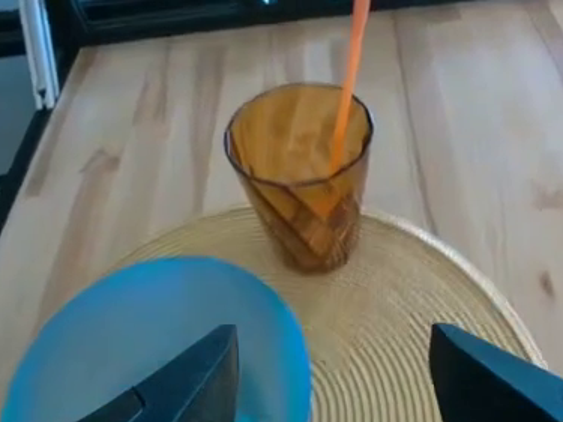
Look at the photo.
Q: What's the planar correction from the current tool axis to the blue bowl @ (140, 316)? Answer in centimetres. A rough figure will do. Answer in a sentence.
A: To line the gripper up with the blue bowl @ (140, 316) in its own frame, it should move 11 centimetres left and 9 centimetres down.
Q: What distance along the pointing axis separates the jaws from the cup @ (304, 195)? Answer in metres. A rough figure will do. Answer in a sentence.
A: The forward distance from the fingertips along the gripper's axis to the cup @ (304, 195) is 0.18 metres.
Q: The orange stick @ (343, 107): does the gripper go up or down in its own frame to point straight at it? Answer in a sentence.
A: In the gripper frame, the vertical direction toward the orange stick @ (343, 107) is up.
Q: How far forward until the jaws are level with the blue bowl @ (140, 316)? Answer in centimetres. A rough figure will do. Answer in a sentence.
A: For the fingertips to be even with the blue bowl @ (140, 316), the arm must advance 19 centimetres.
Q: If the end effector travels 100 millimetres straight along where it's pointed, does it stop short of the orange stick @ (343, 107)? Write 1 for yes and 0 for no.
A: 1
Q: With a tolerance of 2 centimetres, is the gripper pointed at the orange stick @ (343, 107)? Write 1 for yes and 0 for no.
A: 0
